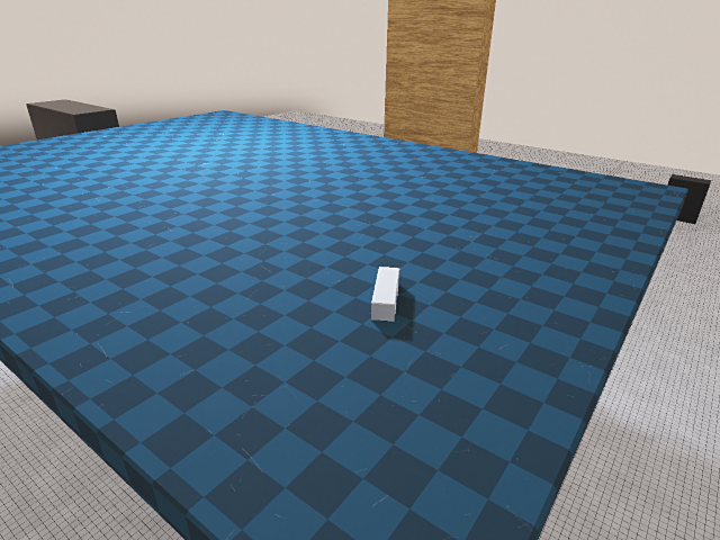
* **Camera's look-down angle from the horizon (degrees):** 28
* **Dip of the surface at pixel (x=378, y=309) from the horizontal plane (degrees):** 89
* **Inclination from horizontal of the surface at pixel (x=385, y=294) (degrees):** 0
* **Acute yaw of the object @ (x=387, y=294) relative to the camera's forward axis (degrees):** 7
